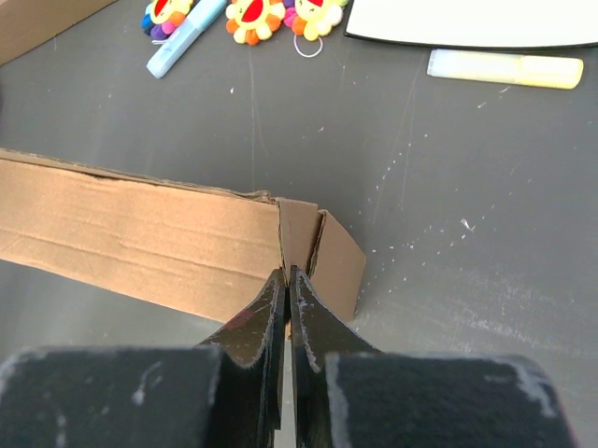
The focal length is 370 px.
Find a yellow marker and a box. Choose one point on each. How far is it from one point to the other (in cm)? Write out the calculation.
Yellow marker: at (476, 65), depth ~ 31.1 cm
Box: at (193, 249), depth ~ 17.7 cm
Offset across the image ~ 25.2 cm
Depth offset = 31.1 - 17.7 = 13.4 cm
Distance = sqrt(offset across the image**2 + depth offset**2) = sqrt(25.2**2 + 13.4**2) = 28.5 cm
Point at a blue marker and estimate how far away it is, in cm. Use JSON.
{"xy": [192, 33], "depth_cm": 40.2}
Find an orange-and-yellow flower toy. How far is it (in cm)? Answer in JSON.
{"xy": [254, 19], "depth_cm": 37.5}
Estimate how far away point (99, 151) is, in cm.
44.2
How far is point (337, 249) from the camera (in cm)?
23.7
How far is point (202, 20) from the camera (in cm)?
39.9
